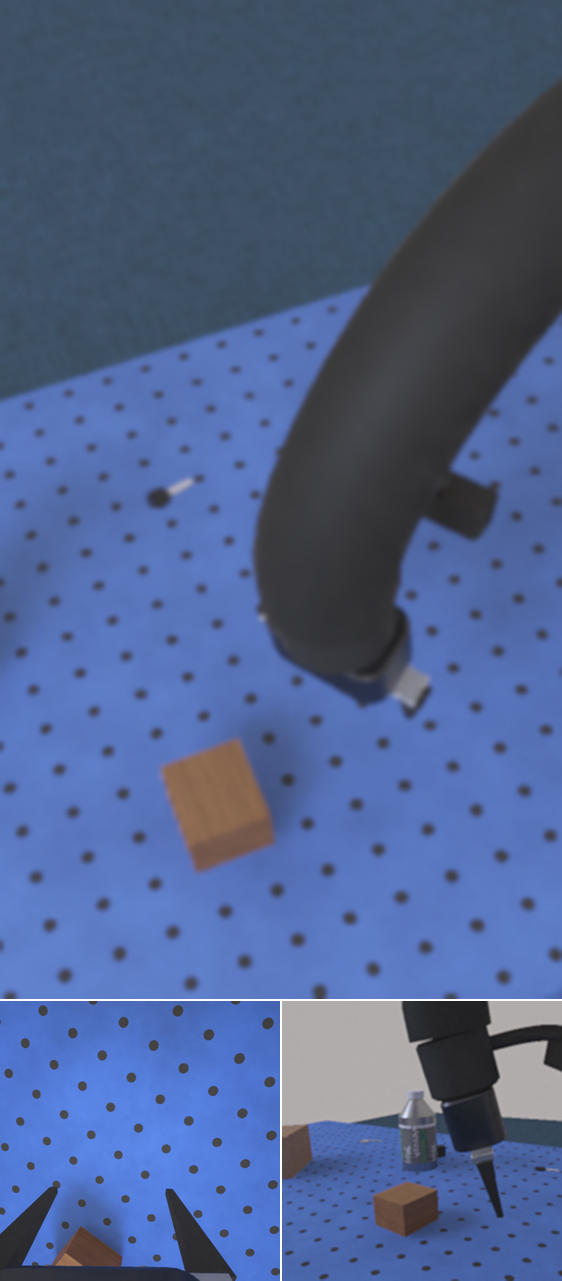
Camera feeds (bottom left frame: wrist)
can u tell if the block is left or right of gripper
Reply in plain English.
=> The block is positioned to the gripper's left.
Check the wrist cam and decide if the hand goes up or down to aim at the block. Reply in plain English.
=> The gripper, to aim squarely at the block, must move in the image down.
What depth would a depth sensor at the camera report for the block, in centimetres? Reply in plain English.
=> Relative to the camera, the block sits at a depth of 16.9 cm.
